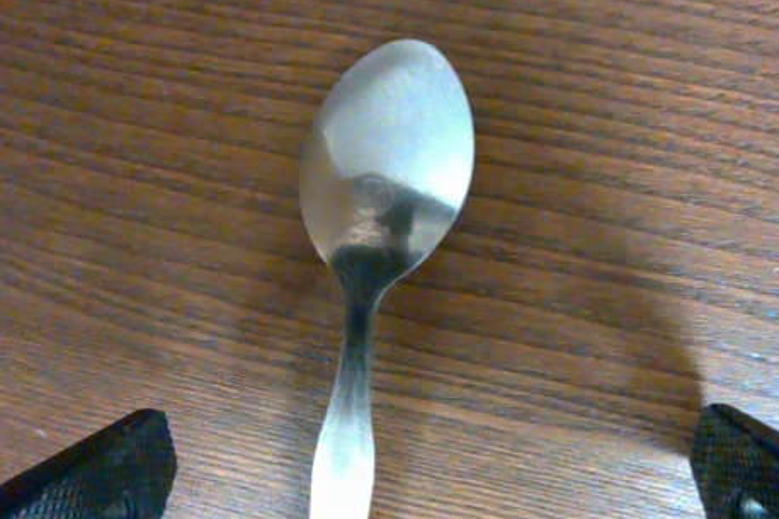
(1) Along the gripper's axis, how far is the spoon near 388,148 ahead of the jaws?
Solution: ~16 millimeters
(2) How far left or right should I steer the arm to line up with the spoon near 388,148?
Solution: left 7 millimeters
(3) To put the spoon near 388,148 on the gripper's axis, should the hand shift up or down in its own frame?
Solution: up
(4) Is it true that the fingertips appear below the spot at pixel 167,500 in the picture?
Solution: no
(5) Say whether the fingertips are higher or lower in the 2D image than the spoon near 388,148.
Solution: lower
